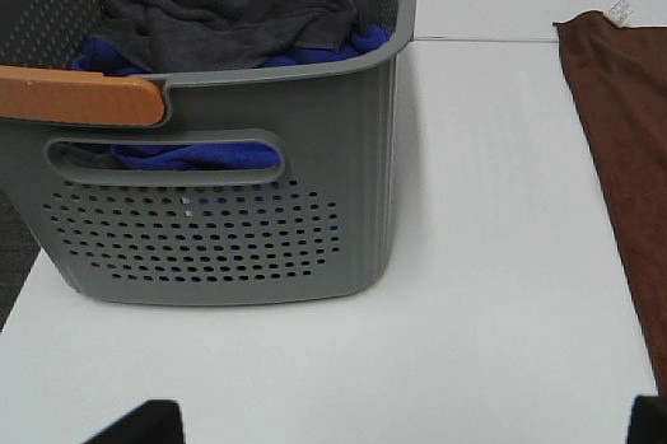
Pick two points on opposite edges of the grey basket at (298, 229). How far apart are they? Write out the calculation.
Real size: about 23.3 cm
Opposite edges: (45, 250), (392, 134)
Size in the image = sqrt((392 - 45)^2 + (250 - 134)^2) = 366 px
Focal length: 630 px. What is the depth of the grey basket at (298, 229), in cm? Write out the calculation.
Distance from the camera = focal length * real size / size in the image = 630 * 23.3 / 366 = 40.1 cm
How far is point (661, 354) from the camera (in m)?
0.43
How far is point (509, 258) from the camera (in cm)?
48.3
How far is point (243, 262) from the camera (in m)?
0.40
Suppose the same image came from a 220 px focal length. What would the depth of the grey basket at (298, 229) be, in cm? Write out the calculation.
Distance from the camera = focal length * real size / size in the image = 220 * 23.3 / 366 = 14.0 cm
